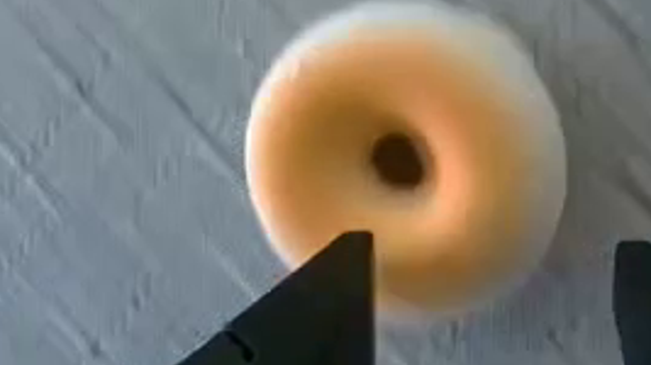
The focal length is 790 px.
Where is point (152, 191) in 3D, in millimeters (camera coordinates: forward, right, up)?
(159, -33, -1)

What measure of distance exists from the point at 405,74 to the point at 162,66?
0.06 m

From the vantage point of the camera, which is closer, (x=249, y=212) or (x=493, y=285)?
(x=493, y=285)

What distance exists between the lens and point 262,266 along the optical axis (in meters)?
0.15

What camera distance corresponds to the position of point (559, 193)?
0.396 feet

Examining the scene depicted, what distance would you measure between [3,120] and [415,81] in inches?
3.68

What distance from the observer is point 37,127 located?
0.17 m

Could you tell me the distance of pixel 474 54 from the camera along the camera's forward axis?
0.381 feet

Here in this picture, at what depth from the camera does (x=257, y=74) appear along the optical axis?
14.8 centimetres

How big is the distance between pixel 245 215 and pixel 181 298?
2.1 cm

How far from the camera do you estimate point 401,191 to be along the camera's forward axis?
127 mm

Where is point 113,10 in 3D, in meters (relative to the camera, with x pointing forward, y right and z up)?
(0.157, -0.040, 0.033)

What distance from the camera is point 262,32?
14.6cm

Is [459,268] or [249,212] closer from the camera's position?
[459,268]

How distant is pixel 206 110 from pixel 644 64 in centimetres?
8.0

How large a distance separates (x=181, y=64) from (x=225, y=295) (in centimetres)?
4.5

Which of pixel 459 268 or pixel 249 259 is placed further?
pixel 249 259

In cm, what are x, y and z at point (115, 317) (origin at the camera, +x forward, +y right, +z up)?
(16.5, -4.1, -2.7)

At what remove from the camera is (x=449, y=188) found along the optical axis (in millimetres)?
120

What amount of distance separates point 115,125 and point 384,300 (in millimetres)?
66

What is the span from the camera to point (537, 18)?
12.8 cm
